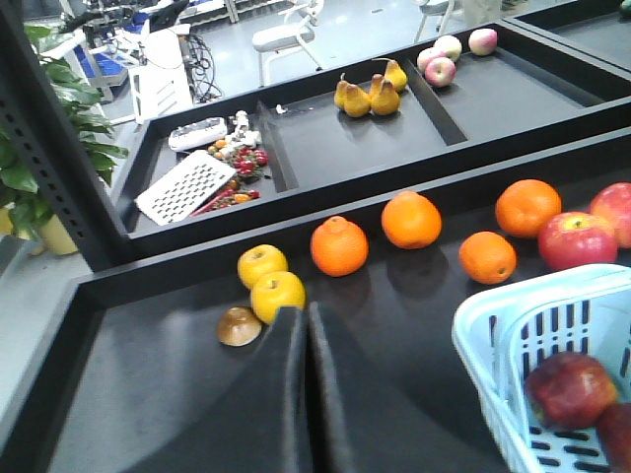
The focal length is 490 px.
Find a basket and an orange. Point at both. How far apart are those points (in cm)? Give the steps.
Basket: at (575, 309), depth ~ 51.2 cm
Orange: at (528, 202), depth ~ 73.2 cm
Difference across the image ~ 12.9 cm
Depth difference = 73.2 - 51.2 = 22.0 cm
Total distance = sqrt(difference across the image**2 + depth difference**2) = sqrt(12.9**2 + 22.0**2) = 25.5 cm
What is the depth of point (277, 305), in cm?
70.4
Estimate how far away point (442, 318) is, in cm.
68.1
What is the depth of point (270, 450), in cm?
6.4
